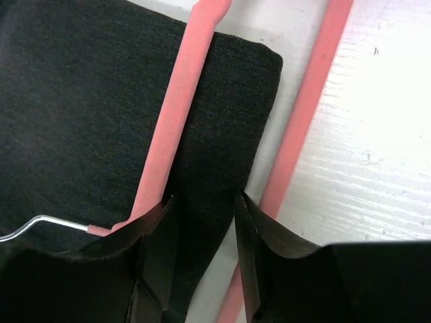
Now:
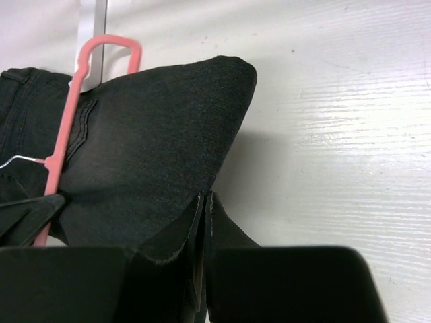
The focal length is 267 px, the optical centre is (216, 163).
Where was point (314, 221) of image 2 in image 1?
out of view
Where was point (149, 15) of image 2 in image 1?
out of view
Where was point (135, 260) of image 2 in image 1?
on the gripper
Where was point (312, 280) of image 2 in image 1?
on the gripper
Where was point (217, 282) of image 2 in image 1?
on the gripper
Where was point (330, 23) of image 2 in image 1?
out of view
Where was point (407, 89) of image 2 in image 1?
out of view
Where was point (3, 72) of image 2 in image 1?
out of view
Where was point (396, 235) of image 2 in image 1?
out of view
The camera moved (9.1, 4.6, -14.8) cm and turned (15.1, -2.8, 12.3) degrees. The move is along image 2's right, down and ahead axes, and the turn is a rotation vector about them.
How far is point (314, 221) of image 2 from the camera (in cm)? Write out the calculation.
In image 1: out of view, so can't triangulate
Estimated depth ≈ 21.8 cm
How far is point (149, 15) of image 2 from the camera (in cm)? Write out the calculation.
In image 1: out of view, so can't triangulate
Estimated depth ≈ 33.1 cm
